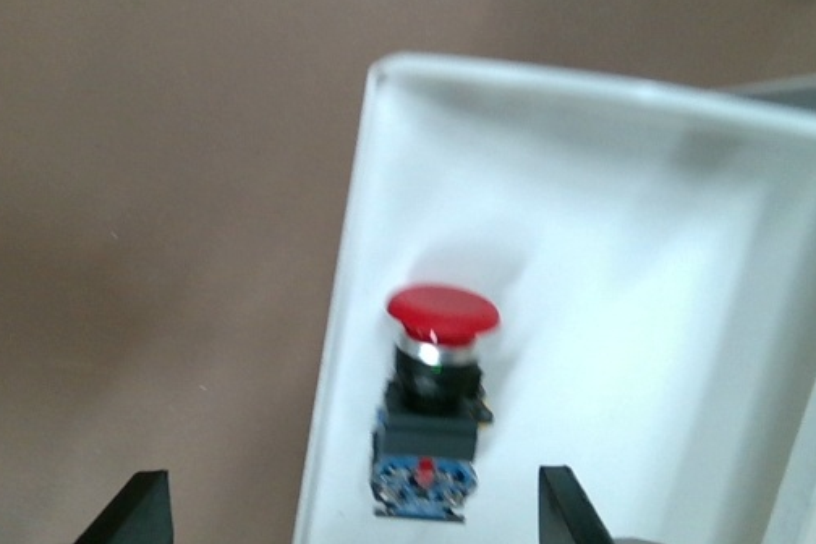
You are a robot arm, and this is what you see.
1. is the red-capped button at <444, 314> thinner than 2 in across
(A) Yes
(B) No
A
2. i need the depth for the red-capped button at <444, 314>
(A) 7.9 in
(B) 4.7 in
A
